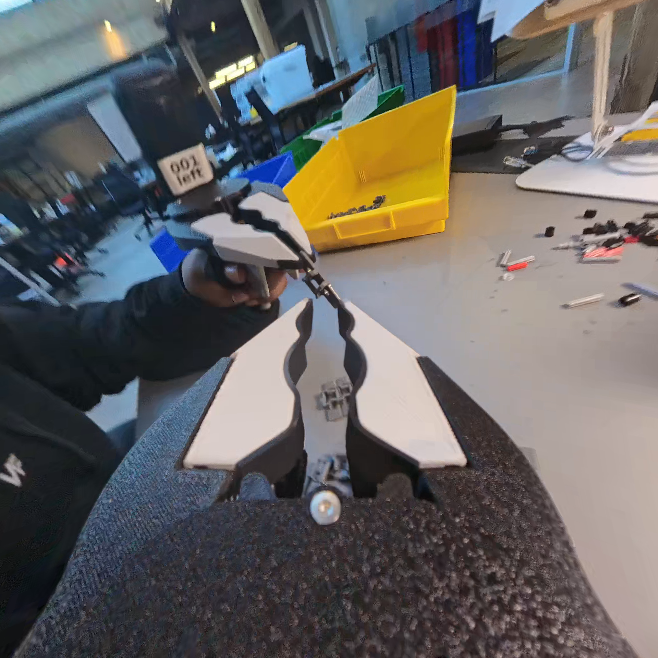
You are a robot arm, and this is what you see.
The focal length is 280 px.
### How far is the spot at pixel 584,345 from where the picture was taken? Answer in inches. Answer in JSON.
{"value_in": 7.6}

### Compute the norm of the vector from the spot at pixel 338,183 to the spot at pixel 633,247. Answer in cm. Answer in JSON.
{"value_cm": 42.3}

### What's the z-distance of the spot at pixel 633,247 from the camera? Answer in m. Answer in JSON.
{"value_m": 0.232}

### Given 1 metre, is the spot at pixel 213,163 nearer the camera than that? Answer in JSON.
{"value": false}

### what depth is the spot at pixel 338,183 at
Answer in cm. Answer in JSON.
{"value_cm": 51.5}

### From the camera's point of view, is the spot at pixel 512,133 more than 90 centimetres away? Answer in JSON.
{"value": false}

